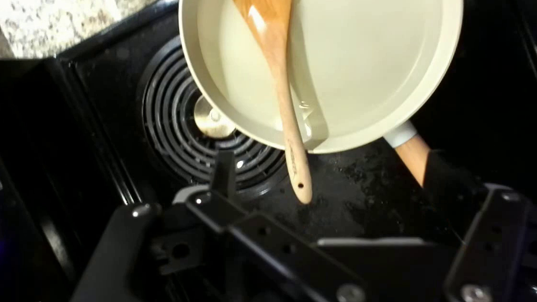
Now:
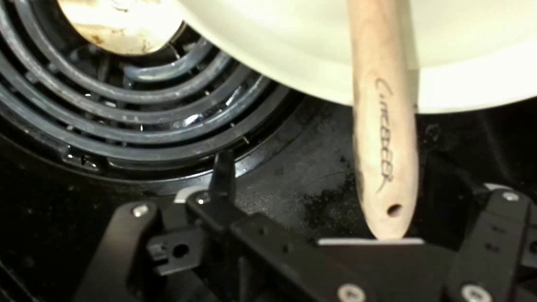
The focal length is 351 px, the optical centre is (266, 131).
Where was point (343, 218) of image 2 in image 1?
[319, 220]
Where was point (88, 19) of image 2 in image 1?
[204, 125]
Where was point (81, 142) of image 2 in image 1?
[196, 173]
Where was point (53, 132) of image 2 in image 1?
[187, 169]
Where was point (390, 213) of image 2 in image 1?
[299, 187]
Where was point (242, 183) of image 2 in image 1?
[266, 197]
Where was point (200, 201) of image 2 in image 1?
on the gripper
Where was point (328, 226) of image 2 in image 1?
[311, 224]
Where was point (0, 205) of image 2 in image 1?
[161, 204]
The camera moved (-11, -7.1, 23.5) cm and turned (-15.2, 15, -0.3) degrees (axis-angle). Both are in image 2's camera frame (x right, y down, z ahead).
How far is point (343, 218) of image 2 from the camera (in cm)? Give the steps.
Match in image 1: (319, 220)
Lens distortion: small
Without the rotation = (319, 220) rotated by (15.2, -15, 0.3) degrees = (226, 124)
Disparity in x = 226 − 343 = -117 px
Pixels from centre = 226 − 266 = -40 px
Depth = (focal length × move right − pixels from centre × move ahead) ÷ disparity = (351 × (-11) − (-40) × 23.5) ÷ (-117) = (-3861 − (-940)) ÷ (-117) = -2921 ÷ (-117) = 25.0 cm
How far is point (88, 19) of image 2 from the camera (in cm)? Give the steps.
Match in image 1: (204, 125)
Lens distortion: small
Without the rotation = (204, 125) rotated by (15.2, -15, 0.3) degrees = (97, 23)
Disparity in x = 97 − 88 = 9 px, too small to triangulate
Estimated depth ≈ 16.6 cm
